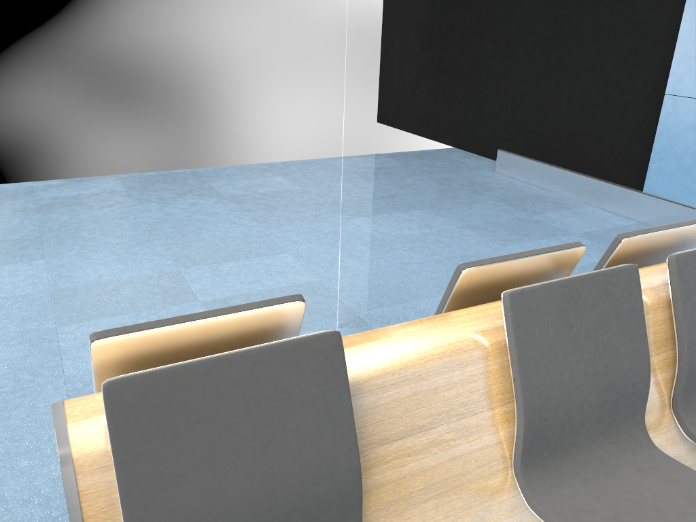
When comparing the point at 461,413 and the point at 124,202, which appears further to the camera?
the point at 124,202

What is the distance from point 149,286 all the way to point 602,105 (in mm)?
4427

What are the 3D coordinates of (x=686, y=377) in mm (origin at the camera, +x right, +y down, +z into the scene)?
(1037, 357, 1845)

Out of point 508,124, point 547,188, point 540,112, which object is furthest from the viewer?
point 508,124

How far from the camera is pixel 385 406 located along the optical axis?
144 cm

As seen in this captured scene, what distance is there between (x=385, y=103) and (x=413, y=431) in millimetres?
8040

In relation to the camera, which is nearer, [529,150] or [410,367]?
[410,367]

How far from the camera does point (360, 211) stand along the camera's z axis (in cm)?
508

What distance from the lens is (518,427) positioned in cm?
156

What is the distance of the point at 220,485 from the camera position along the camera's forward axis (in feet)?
3.89

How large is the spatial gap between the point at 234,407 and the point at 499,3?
6.53 meters

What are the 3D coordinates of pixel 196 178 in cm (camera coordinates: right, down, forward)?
(-147, -80, 586)

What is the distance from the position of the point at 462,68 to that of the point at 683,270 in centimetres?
601

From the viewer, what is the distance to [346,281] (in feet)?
12.3

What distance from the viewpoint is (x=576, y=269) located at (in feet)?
13.3

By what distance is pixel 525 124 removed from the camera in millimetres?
6555

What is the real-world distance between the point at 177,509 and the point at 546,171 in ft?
17.8

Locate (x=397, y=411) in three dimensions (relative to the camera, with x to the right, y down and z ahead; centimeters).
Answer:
(12, 36, 145)

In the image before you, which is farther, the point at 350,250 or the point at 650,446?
the point at 350,250

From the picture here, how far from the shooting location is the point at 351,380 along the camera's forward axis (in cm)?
140

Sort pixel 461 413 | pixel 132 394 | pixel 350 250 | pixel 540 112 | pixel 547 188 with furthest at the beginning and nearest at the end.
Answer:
pixel 540 112
pixel 547 188
pixel 350 250
pixel 461 413
pixel 132 394

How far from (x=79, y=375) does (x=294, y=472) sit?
1.80m

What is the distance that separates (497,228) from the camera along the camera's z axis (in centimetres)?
477
